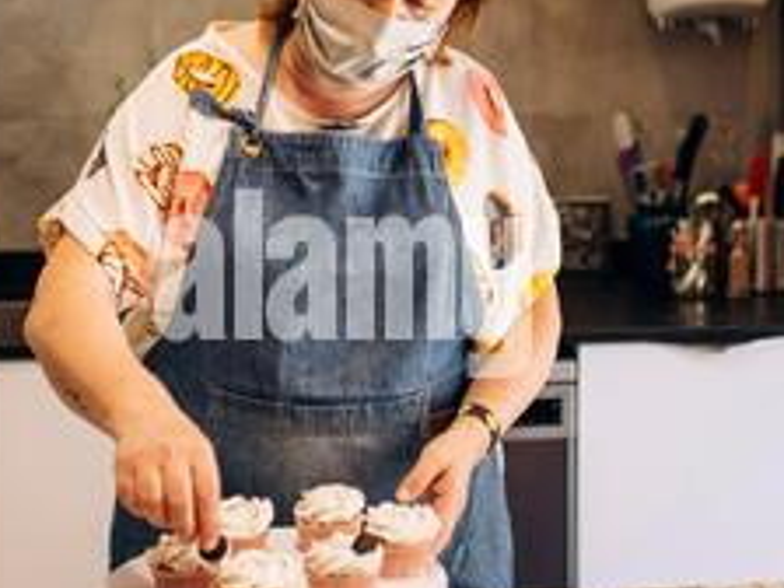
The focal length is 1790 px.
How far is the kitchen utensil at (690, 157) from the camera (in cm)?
312.9
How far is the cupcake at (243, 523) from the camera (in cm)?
136.3
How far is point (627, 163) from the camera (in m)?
3.19
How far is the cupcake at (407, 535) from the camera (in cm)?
137.5
